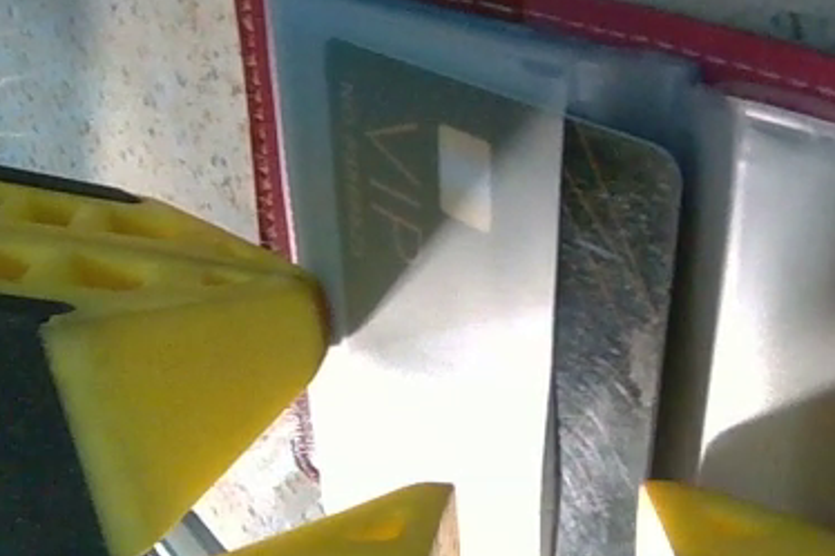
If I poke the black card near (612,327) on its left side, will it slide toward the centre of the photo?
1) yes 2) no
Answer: 2
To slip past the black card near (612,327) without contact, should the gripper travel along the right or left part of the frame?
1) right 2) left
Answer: 2
